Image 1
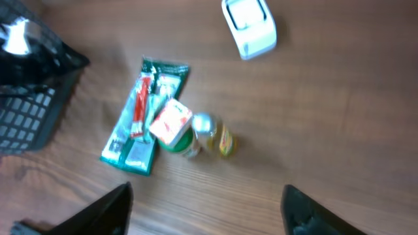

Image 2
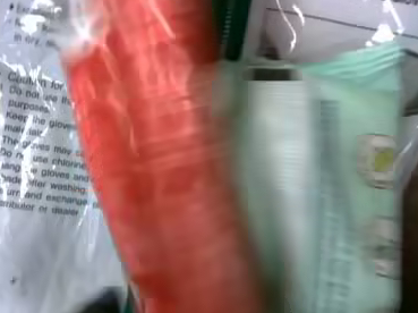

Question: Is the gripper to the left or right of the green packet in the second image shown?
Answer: Left

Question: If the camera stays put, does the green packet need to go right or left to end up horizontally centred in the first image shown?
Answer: Right

